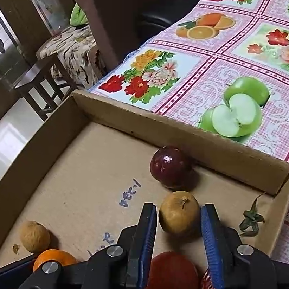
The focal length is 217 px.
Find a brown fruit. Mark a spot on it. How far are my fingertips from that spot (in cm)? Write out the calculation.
Where the fingertips would meet: at (177, 214), depth: about 12.9 cm
Brown fruit: at (180, 212), depth: about 11.5 cm
Ahead = object depth - fingertip depth = 11.5 - 12.9 = -1.4 cm
Right of the fingertips: about 0.1 cm
Down from the fingertips: about -0.5 cm
Distance = sqrt(ahead^2 + right^2 + down^2) = sqrt((-1.4)^2 + 0.1^2 + (-0.5)^2) = 1.5 cm
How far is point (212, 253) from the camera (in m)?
0.081
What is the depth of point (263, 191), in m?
0.135
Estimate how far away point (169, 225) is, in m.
0.116
